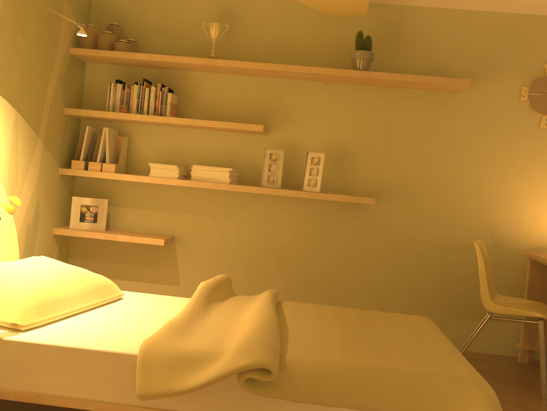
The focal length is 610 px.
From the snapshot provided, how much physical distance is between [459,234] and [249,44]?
6.37 ft

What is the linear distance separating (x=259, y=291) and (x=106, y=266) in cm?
110

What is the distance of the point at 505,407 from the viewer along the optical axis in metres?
3.13

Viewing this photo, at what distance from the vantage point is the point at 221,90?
427cm

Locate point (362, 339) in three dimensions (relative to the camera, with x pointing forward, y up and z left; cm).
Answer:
(248, -53, -35)

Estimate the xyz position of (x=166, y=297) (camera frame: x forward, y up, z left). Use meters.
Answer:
(3.11, -0.46, 0.54)

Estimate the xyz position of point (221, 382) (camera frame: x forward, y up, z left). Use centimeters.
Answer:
(211, -60, 18)

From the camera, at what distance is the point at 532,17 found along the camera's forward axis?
412cm

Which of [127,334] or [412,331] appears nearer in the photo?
[127,334]

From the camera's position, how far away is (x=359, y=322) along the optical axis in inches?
109

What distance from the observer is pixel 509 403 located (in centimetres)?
321

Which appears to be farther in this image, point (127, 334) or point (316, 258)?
point (316, 258)

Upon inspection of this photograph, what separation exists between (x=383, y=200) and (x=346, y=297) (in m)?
0.71

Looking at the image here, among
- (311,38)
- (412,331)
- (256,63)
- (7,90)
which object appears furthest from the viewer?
(311,38)

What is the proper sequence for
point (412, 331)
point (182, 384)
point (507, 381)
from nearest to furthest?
point (182, 384)
point (412, 331)
point (507, 381)

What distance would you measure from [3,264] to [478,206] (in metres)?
3.01

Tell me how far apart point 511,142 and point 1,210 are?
319 centimetres

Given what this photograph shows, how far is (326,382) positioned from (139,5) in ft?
10.5

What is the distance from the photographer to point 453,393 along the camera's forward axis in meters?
2.02

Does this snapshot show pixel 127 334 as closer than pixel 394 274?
Yes

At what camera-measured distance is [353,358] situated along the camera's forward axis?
2187 mm

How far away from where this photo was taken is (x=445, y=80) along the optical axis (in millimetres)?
3873

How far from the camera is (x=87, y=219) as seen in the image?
413 cm
